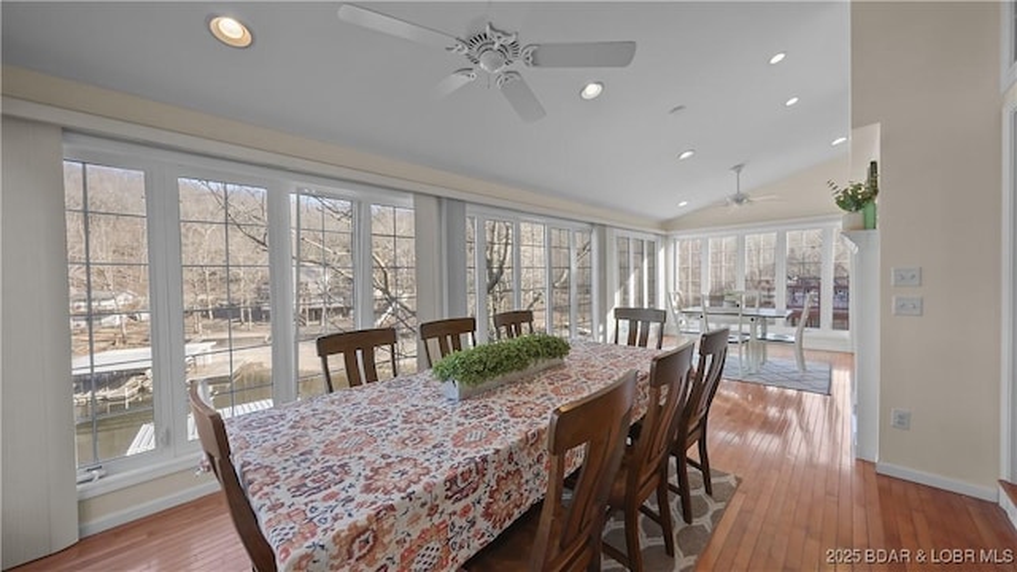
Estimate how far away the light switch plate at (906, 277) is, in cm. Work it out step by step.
Edge pixels: (891, 277), (921, 277)
True size ≈ 18.9 cm
Apparent size = 921 - 891 = 30 px
Focal length ≈ 390 px
Depth = focal length · true size / apparent size = 390 · 18.9 / 30 = 245.7 cm
